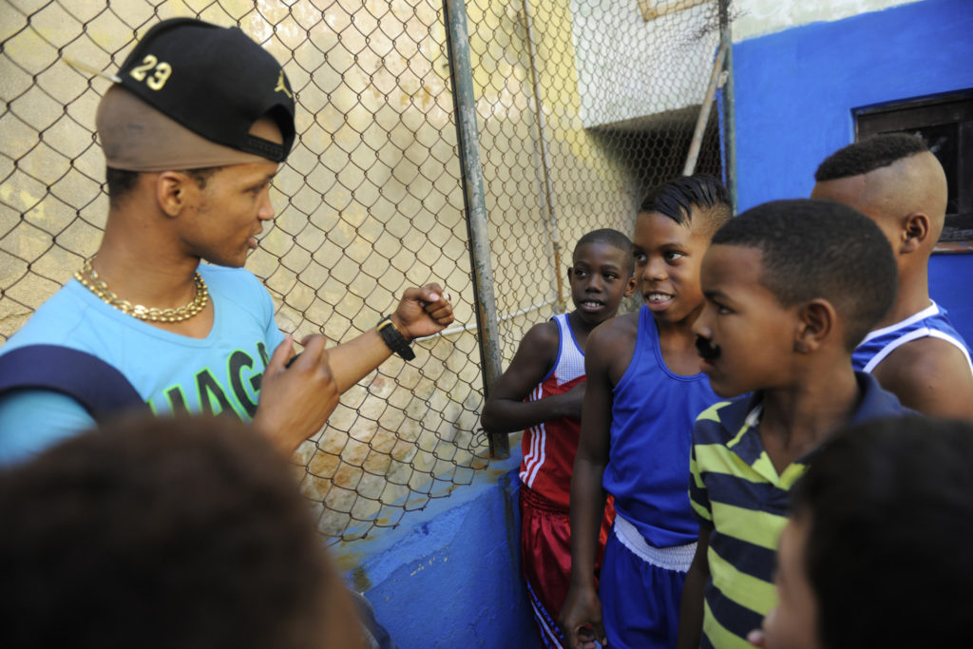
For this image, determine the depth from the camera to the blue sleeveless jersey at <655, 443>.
Roughly 1072 millimeters
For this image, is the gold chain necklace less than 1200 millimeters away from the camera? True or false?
True
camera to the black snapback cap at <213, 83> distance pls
Roughly 768 millimeters
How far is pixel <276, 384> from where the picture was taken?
Roughly 803 millimeters
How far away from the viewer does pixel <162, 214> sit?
Roughly 802 millimeters
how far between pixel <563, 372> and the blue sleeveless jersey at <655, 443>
Roughly 420 millimeters
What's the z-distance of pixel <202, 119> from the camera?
Roughly 774 millimeters
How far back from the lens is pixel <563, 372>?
Roughly 1472 millimeters
